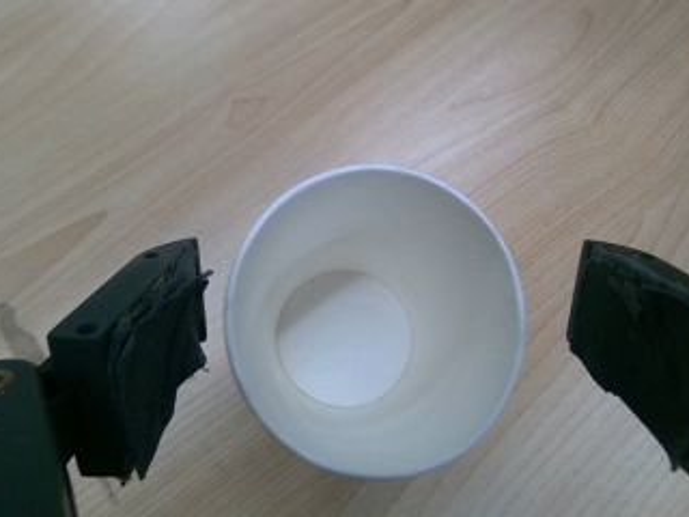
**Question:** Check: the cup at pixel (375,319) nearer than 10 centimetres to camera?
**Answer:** No.

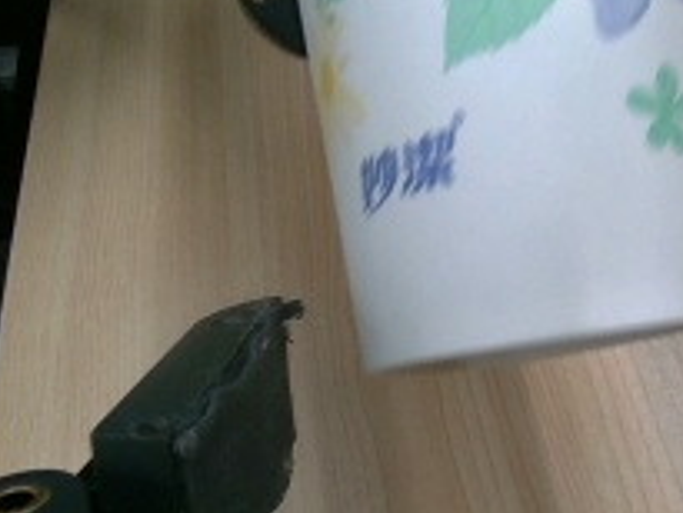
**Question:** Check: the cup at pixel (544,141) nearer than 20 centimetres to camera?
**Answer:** Yes.

